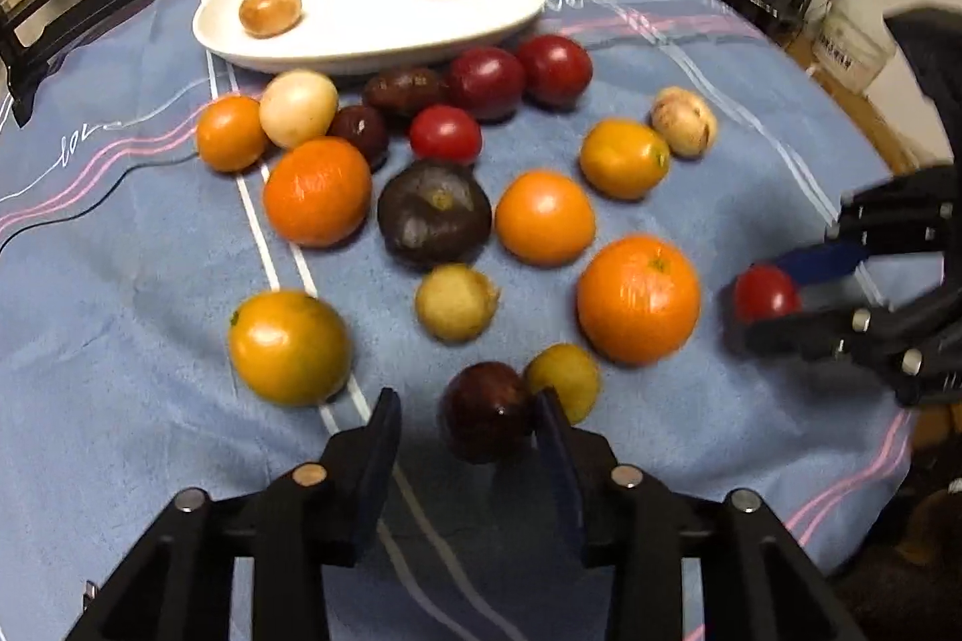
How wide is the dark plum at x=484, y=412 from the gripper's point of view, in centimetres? 2.7 cm.
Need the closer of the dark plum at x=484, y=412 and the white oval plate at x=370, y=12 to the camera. The dark plum.
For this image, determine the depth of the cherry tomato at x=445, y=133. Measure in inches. 6.4 in.
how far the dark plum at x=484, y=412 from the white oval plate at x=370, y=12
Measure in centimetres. 27.4 cm.
